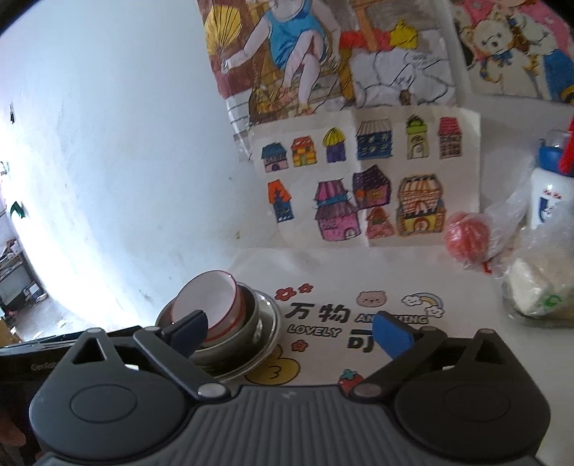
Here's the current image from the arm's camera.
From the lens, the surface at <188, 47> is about 366mm away.
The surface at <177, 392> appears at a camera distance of 52mm.
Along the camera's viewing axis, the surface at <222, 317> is 255mm out.
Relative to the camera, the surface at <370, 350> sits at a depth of 258mm.
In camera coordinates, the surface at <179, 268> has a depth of 696mm.
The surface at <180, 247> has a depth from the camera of 648mm.
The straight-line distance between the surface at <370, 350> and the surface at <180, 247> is 548mm.
